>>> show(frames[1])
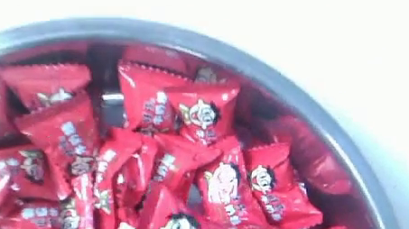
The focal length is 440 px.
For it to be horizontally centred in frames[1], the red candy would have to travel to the right.
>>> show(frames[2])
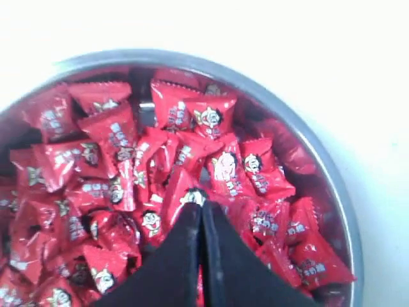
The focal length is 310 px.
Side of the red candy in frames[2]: left.
